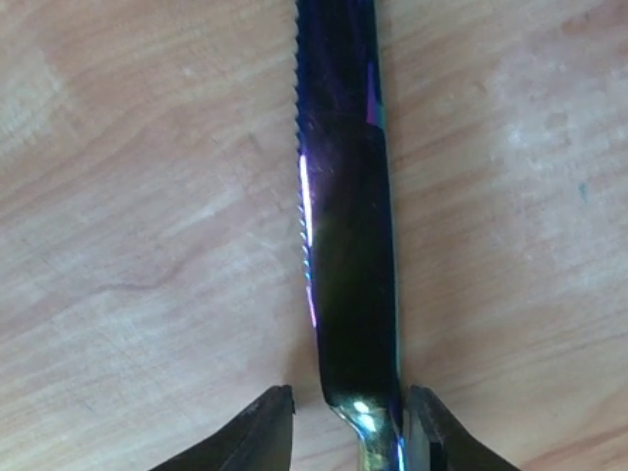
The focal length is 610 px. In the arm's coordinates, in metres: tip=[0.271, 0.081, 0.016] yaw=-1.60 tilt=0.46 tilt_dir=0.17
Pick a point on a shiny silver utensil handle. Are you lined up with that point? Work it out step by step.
Shiny silver utensil handle: pixel (394, 460)
Where the gripper would land: (349, 403)
Error right in the picture ≈ 0.011 m
Error up in the picture ≈ -0.017 m
Picture right, in the arm's axes = (cos(yaw), sin(yaw)) = (cos(-1.60), sin(-1.60)) = (-0.029, -1.000)
Picture up, in the arm's axes = (-sin(yaw), cos(yaw)) = (1.000, -0.029)
Move = error right * picture right + error up * picture up = 0.011 * (-0.029, -1.000) + (-0.017) * (1.000, -0.029) = (-0.017, -0.011) m
Goal = tip + move = (0.271, 0.081) + (-0.017, -0.011) = (0.254, 0.070) m
Length of the move = sqrt((-0.017)^2 + (-0.011)^2) = 0.02025 m
Lined up (within 0.02 m)? 0.02025 >= 0.02, so no
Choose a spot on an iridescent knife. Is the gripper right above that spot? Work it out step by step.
Iridescent knife: pixel (340, 107)
Where the gripper would land: (349, 403)
Error right in the picture ≈ 0.000 m
Error up in the picture ≈ 0.068 m
Picture right, in the arm's axes = (cos(yaw), sin(yaw)) = (cos(-1.60), sin(-1.60)) = (-0.029, -1.000)
Picture up, in the arm's axes = (-sin(yaw), cos(yaw)) = (1.000, -0.029)
Move = error right * picture right + error up * picture up = 0.000 * (-0.029, -1.000) + 0.068 * (1.000, -0.029) = (0.068, -0.002) m
Goal = tip + move = (0.271, 0.081) + (0.068, -0.002) = (0.339, 0.079) m
Length of the move = sqrt(0.068^2 + (-0.002)^2) = 0.068 m
Lined up (within 0.02 m)? 0.068 >= 0.02, so no
